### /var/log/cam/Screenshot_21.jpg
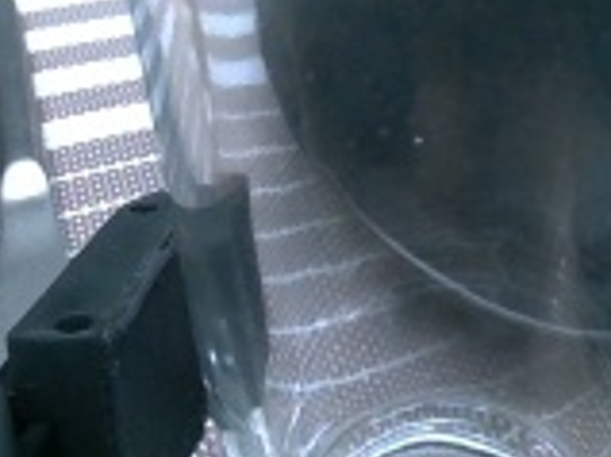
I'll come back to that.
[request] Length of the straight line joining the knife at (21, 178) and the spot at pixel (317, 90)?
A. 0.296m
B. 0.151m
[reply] B.
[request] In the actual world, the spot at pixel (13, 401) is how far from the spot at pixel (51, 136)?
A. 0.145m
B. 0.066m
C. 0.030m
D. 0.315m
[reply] A.
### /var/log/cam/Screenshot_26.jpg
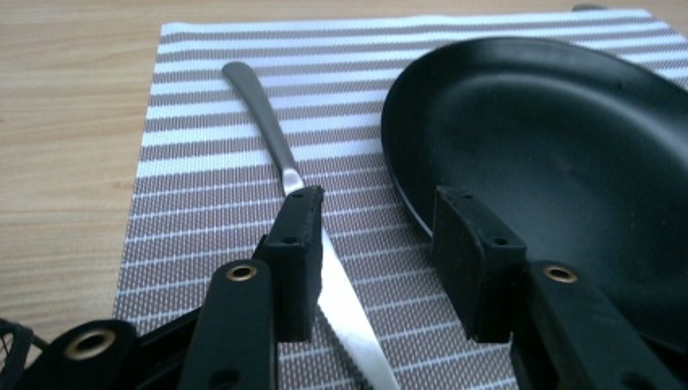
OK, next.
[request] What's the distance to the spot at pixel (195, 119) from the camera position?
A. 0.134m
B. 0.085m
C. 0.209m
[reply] C.
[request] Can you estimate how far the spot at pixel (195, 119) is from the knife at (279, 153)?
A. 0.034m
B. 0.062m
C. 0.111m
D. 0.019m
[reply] B.
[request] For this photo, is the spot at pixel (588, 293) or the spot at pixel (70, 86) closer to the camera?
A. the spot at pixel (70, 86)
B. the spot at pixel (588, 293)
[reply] B.
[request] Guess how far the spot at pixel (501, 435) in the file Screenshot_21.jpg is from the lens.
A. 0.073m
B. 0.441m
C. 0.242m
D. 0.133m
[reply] A.
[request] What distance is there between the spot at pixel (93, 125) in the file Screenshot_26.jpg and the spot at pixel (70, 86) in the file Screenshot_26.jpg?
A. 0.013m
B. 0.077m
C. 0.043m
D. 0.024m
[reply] C.
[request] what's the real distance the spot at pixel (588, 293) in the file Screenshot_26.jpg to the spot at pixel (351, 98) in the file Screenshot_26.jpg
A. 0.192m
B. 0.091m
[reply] A.
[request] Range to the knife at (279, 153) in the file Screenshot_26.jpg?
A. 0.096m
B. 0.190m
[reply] B.
